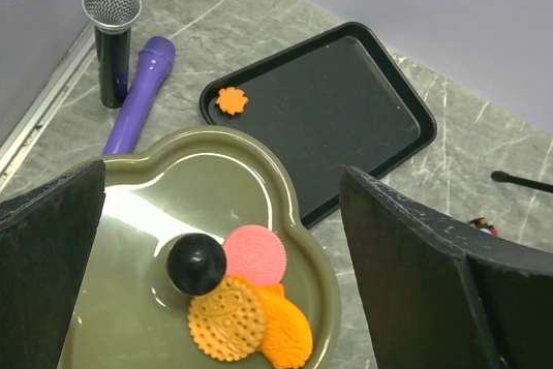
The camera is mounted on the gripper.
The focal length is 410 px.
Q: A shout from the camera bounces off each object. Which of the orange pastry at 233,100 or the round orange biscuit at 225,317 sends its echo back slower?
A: the orange pastry
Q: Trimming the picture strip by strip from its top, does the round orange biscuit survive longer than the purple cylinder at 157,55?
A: yes
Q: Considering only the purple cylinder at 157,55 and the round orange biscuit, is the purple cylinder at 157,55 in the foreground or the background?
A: the background
